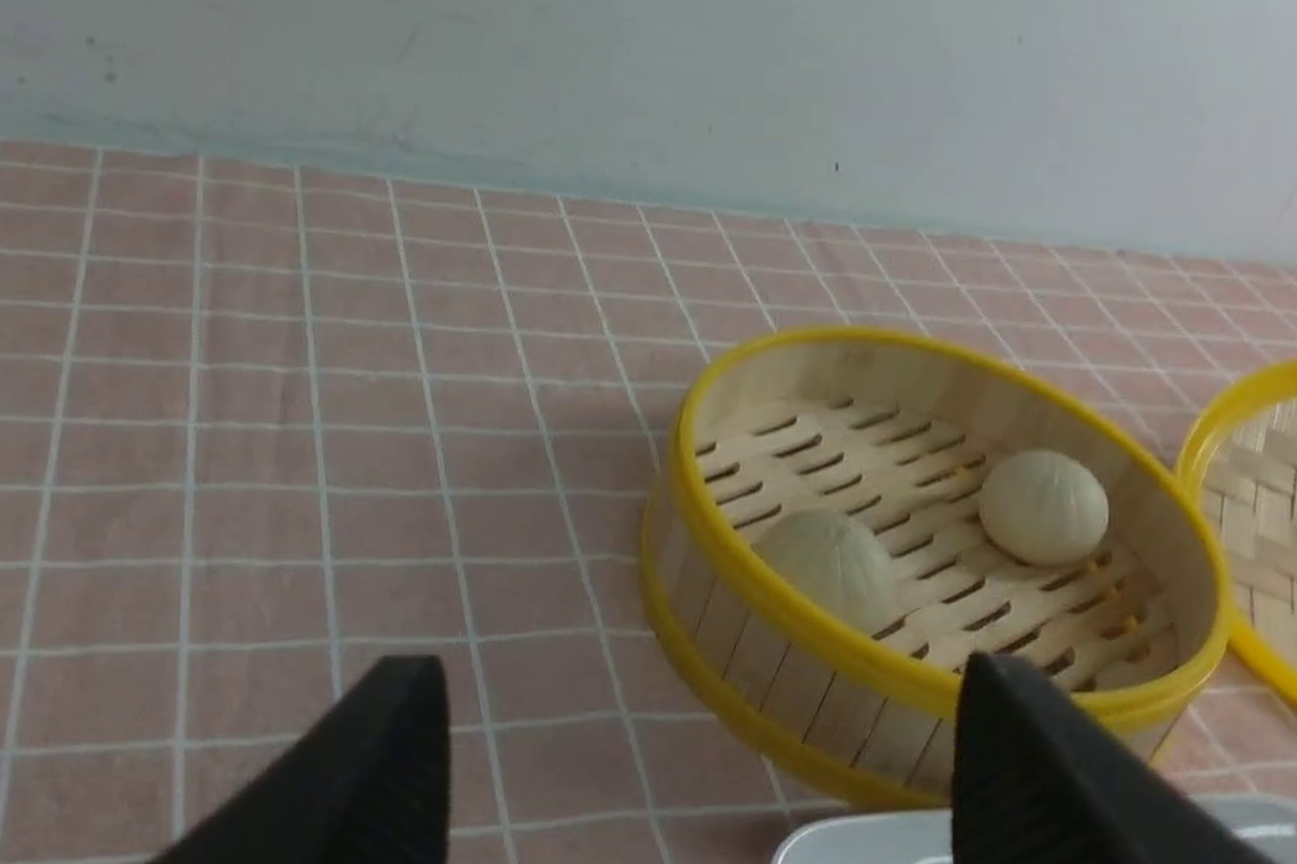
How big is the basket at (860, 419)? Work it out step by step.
True span ≈ 20.2 cm
Edge pixels: (658, 485), (1201, 683)
Span in pixels = √((1201 − 658)² + (683 − 485)²) = 578 px
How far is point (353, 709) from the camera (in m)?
0.103
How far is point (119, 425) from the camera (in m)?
0.516
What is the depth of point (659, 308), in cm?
69.7
